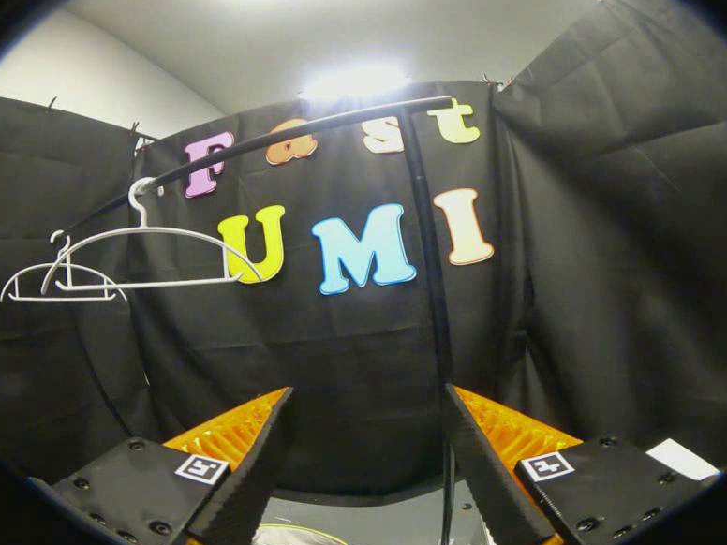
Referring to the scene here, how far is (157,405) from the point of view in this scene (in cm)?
99.5

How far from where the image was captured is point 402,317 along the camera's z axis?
38.99 inches

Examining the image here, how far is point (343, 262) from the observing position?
1.04m

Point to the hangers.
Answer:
(141, 254)

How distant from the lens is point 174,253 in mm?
1133

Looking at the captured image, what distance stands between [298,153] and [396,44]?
1994 millimetres

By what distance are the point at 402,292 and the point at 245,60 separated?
8.548 feet

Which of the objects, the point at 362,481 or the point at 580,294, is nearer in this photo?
the point at 580,294

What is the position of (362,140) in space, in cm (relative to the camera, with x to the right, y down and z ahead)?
(-0.8, -58.6, 107.6)

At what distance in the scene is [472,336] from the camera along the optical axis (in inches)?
37.33

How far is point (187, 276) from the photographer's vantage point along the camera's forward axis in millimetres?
1117

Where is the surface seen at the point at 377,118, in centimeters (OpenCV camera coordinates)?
(1.4, -19.3, 29.2)

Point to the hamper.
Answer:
(292, 537)

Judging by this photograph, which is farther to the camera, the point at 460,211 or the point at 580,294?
the point at 460,211

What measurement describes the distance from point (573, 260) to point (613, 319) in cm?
23.2

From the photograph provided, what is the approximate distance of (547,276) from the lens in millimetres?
799

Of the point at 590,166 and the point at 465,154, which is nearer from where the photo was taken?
the point at 590,166

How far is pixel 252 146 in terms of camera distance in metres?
0.32

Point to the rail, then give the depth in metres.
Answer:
(292, 133), 0.312 metres

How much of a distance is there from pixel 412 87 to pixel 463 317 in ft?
3.72
